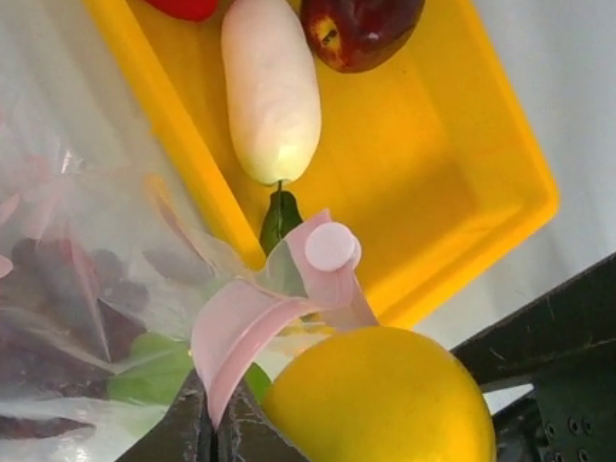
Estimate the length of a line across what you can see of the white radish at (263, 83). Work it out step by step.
Actual span ≈ 5.6 cm
Endpoints: (227, 88), (316, 78)
Apparent span = √((316 - 227)² + (88 - 78)²) = 90 px
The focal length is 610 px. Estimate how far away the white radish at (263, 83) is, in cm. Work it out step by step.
Depth = focal length · actual span / apparent span = 610 · 5.6 / 90 = 38.0 cm
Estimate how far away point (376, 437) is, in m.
0.118
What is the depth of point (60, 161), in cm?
37.1
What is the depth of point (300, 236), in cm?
20.0
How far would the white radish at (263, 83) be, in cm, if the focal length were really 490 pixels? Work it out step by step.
Depth = focal length · actual span / apparent span = 490 · 5.6 / 90 = 30.5 cm
